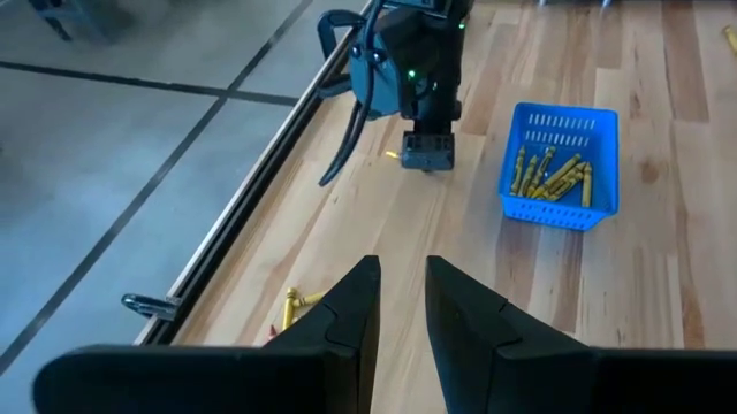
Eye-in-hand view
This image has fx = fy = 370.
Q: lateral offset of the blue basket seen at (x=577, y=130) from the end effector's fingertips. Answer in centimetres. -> right by 25cm
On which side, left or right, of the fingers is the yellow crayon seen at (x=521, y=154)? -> right
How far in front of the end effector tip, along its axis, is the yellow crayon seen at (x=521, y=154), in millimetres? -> 383mm
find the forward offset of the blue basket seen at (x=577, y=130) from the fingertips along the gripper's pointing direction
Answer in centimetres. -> 37cm
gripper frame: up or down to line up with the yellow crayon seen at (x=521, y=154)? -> down
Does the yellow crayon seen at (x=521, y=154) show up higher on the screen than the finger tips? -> yes
